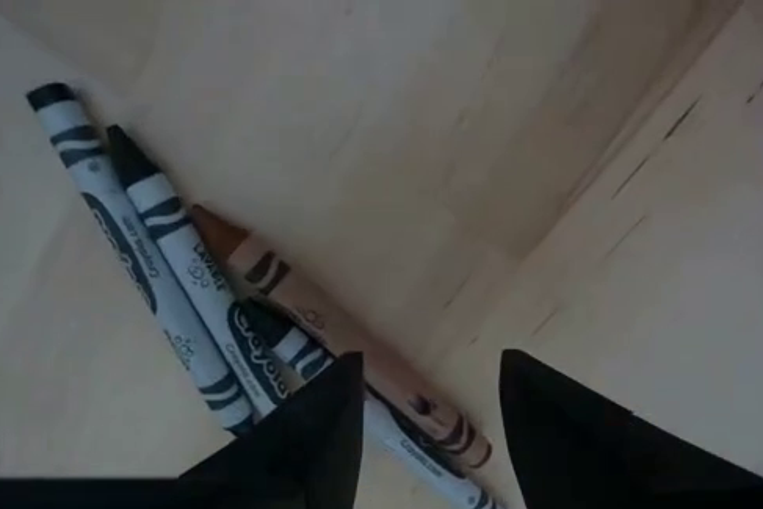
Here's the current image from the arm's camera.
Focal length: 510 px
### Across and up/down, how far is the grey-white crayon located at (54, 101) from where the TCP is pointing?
Left: 0.079 m / up: 0.055 m.

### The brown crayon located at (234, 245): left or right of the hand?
Left.

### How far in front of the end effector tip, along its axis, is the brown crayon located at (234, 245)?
About 0.013 m.

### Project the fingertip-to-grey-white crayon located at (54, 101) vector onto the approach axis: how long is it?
About 0.014 m.

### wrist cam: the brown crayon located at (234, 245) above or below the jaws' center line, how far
Up: 0.024 m.

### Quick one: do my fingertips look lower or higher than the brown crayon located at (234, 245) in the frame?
Lower.

